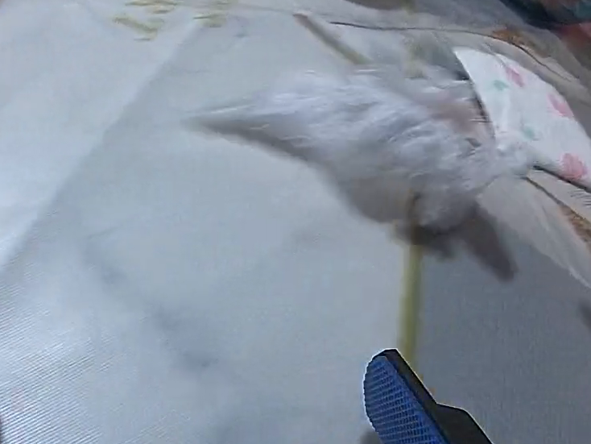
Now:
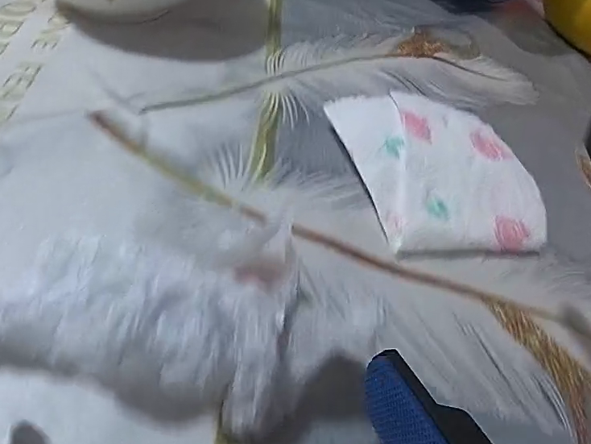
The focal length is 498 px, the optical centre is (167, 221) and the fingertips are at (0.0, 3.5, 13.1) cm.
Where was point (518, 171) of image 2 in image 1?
[580, 130]
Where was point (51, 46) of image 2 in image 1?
out of view
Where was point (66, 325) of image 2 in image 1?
[314, 124]
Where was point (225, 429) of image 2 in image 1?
[416, 222]
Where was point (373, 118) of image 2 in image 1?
[486, 65]
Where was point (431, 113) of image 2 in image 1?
[523, 72]
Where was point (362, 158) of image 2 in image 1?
[480, 87]
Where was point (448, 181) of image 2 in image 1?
[535, 119]
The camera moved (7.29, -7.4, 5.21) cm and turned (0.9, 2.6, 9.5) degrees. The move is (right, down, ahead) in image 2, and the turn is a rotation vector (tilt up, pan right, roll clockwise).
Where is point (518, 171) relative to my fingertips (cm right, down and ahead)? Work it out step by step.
In image 1: (580, 130)
Lens distortion: too large to triangulate
Depth by eye ≈ 19.5 cm
Right of the camera ≈ 16.8 cm
Down from the camera ≈ -2.4 cm
From the fingertips = (right, down, depth) − fingertips = (16.8, -2.4, 19.5) − (0.0, 3.5, 13.1) = (16.8, -5.9, 6.4) cm
Would the fingertips close on that exact spot? no
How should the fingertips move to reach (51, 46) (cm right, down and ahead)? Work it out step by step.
In image 1: out of view, so can't triangulate
Depth by eye ≈ 23.4 cm
Right of the camera ≈ -5.9 cm
Down from the camera ≈ -8.8 cm
From the fingertips = (right, down, depth) − fingertips = (-5.9, -8.8, 23.4) − (0.0, 3.5, 13.1) = (-5.9, -12.3, 10.3) cm
Would the fingertips close on that exact spot? no
